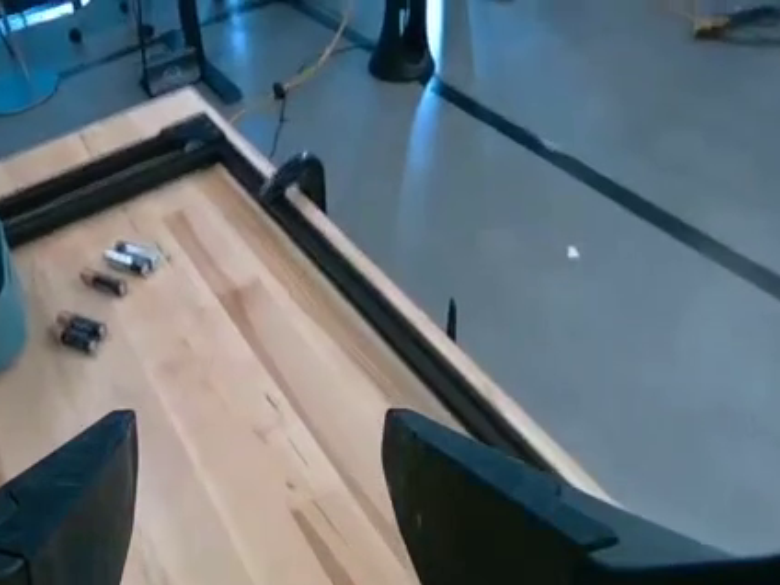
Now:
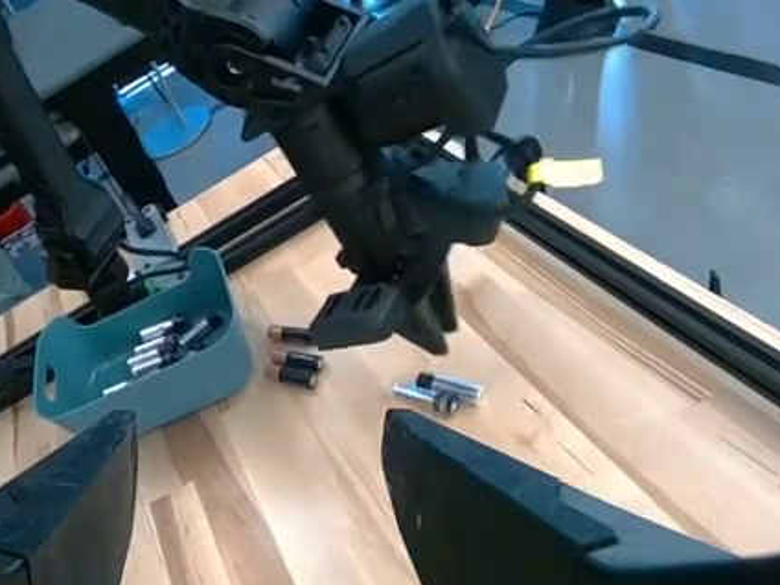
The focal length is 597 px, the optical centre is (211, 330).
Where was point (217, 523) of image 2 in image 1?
out of view
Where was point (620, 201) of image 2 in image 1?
[414, 230]
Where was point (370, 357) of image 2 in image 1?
[140, 344]
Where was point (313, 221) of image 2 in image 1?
[109, 205]
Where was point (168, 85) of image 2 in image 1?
[17, 41]
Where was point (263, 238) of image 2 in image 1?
[62, 213]
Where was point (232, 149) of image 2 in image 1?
[77, 120]
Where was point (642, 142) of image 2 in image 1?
[437, 181]
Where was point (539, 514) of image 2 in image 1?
on the gripper
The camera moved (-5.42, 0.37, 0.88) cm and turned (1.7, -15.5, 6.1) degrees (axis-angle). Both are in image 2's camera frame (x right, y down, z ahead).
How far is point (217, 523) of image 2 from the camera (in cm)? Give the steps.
Same point in image 1: out of view, so can't triangulate
Depth by eye ≈ 47.3 cm
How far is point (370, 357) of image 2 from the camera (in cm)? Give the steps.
Same point in image 1: (140, 344)
Lens distortion: small
Without the rotation = (140, 344) rotated by (-1.7, 15.5, -6.1) degrees = (305, 361)
Parallax in x = 305 - 370 = -65 px
Pixels from centre = 305 - 211 = 94 px
Depth = (focal length * move right - pixels from centre * move ahead) / parallax = (597 * (-5.42) - 94 * 0.88) / (-65) = (-3235.74 - 82.72) / (-65) = -3318.46 / (-65) = 51.1 cm
